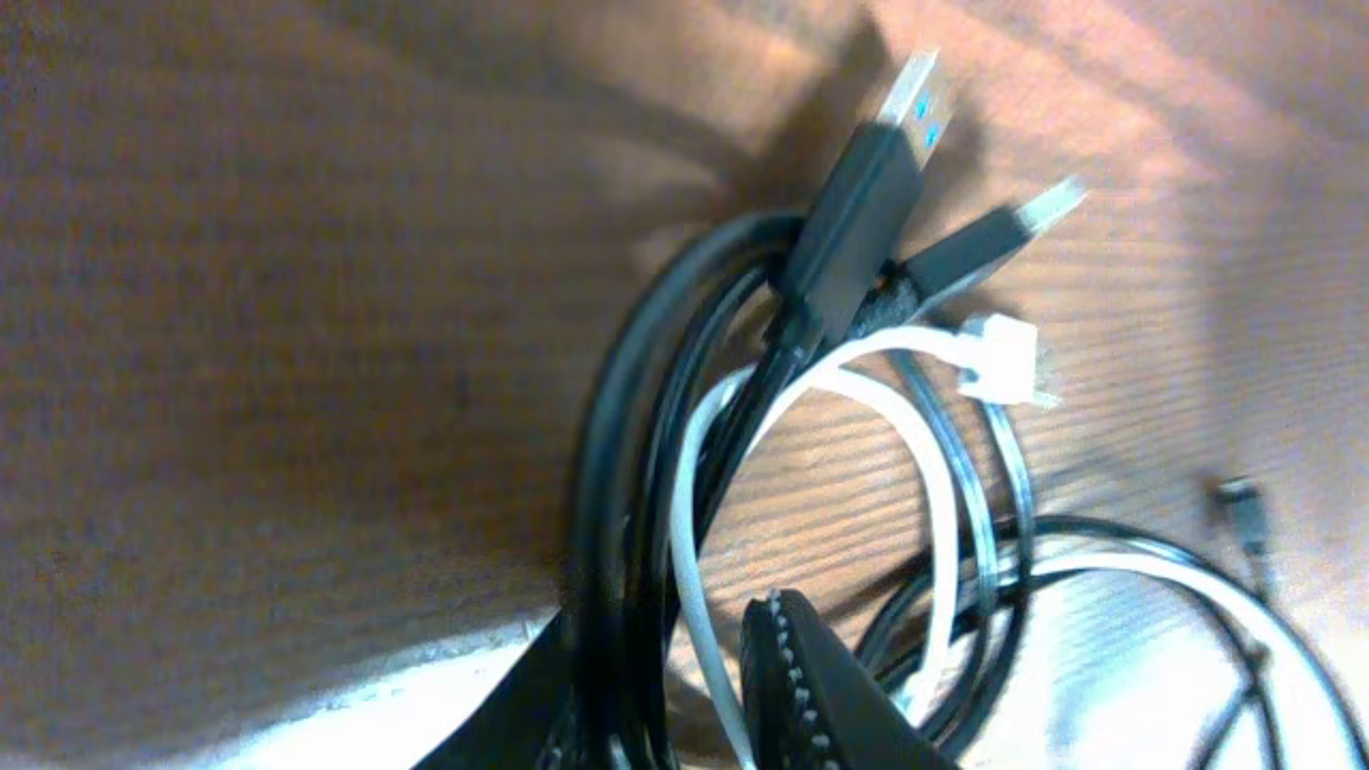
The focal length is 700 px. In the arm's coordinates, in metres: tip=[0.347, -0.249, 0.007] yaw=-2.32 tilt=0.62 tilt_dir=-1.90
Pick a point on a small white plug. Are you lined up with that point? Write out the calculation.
Small white plug: at (995, 339)
Spot straight below the gripper: (665, 615)
Error right in the image ≈ 0.078 m
Error up in the image ≈ 0.034 m
Image right, in the arm's axes = (cos(yaw), sin(yaw)) = (cos(-2.32), sin(-2.32)) = (-0.681, -0.732)
Image up, in the arm's axes = (-sin(yaw), cos(yaw)) = (0.732, -0.681)
Move = error right × image right + error up × image up = 0.078 × (-0.681, -0.732) + 0.034 × (0.732, -0.681) = (-0.028, -0.080) m
Target = tip + move = (0.347, -0.249) + (-0.028, -0.080) = (0.319, -0.329) m
Distance to move = √((-0.028)² + (-0.080)²) = 0.085 m
Lined up (within 0.02 m)? 0.085 ≥ 0.02, so no
